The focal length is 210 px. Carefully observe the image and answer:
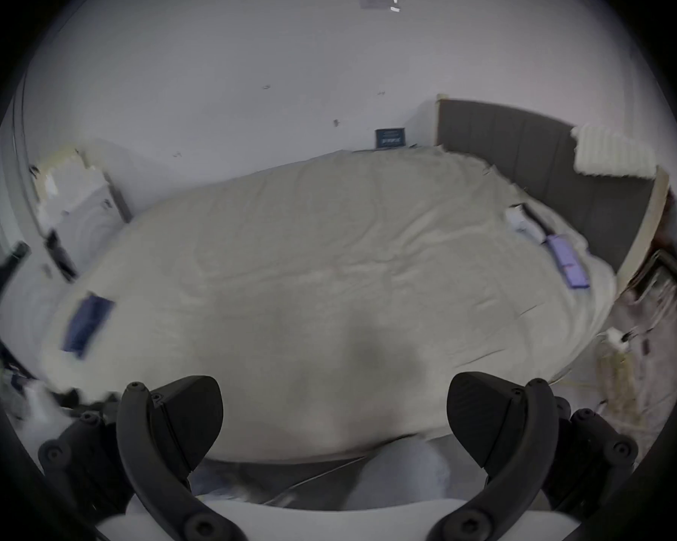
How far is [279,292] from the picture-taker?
0.355m

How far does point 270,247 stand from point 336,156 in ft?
2.547

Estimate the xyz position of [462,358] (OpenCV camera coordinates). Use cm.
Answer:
(16.8, 11.8, 24.2)

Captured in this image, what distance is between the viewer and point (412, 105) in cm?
94.6

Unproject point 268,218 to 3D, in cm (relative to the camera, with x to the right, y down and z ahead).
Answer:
(-19.1, -14.2, 55.5)

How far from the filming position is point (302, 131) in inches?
39.67

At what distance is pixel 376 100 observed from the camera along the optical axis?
92.9 centimetres

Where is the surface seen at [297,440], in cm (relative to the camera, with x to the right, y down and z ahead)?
(-4.7, 19.6, 19.3)

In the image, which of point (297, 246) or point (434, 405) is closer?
point (434, 405)

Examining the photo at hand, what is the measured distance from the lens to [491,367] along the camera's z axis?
224 mm

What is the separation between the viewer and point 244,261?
42.9 cm

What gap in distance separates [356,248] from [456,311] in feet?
0.720

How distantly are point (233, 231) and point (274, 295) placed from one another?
11.43 inches

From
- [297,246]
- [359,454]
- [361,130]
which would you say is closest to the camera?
[359,454]

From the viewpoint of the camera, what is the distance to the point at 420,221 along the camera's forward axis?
0.456 metres

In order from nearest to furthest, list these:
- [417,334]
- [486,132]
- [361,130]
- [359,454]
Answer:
[359,454] → [417,334] → [486,132] → [361,130]

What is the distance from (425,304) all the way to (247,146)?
3.990ft

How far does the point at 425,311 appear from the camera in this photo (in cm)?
30.1

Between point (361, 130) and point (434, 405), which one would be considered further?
point (361, 130)

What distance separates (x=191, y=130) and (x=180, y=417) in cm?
143.0

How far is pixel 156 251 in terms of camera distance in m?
0.529

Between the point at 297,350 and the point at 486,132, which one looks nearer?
the point at 297,350

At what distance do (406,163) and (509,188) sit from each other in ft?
1.357
